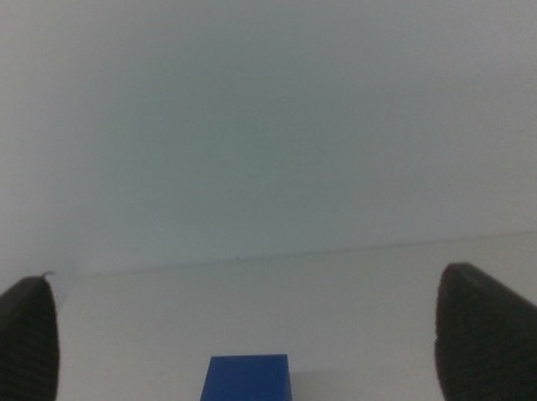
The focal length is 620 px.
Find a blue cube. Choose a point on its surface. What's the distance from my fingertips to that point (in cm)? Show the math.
Where the fingertips would meet: at (246, 318), depth ≈ 11.9 cm
Blue cube: at (246, 381), depth ≈ 38.2 cm
Ahead = object depth − fingertip depth = 38.2 − 11.9 = 26.3 cm
Right of the fingertips ≈ 0.9 cm
Down from the fingertips ≈ 10.6 cm
Distance = √(ahead² + right² + down²) = √(26.3² + 0.9² + 10.6²) = 28.4 cm
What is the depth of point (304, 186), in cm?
63.3
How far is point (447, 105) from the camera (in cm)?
60.3
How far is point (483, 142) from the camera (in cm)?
61.5
